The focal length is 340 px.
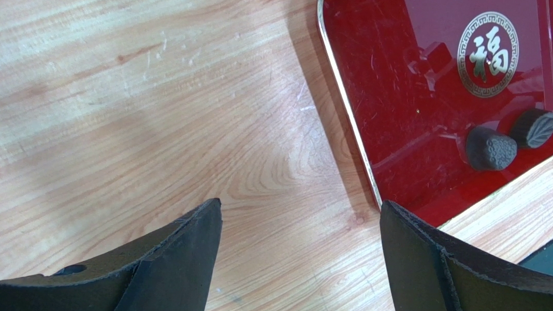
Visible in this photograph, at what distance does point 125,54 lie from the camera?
161 mm

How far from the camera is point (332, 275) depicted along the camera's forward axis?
21.3 centimetres

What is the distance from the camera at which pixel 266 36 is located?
0.581ft

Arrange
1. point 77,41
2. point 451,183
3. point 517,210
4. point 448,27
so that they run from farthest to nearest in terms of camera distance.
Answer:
point 517,210 > point 451,183 > point 448,27 > point 77,41

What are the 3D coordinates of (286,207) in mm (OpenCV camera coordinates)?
(6, 31, 196)

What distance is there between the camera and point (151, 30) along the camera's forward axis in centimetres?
16.2

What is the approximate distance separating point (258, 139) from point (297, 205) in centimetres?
4.6

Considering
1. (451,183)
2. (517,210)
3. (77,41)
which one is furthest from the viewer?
(517,210)

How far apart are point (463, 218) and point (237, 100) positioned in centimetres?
18.7

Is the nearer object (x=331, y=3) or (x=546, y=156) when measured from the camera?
(x=331, y=3)

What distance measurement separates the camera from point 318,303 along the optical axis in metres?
0.214

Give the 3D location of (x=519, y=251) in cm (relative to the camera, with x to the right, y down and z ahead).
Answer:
(20.5, 8.1, 26.4)

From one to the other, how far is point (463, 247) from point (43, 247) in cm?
17.9

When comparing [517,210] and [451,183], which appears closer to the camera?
[451,183]

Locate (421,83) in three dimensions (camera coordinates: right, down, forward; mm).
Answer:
(91, -45, 206)

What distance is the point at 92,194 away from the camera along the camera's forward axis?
166 millimetres

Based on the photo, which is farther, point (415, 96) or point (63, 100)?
point (415, 96)

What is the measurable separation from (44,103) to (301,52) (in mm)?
123

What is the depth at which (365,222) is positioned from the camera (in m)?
0.214

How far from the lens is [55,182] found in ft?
0.529

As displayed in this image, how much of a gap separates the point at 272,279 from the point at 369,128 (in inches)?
4.30

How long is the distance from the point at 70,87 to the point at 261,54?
89mm

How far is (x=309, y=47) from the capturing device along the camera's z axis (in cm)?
18.4
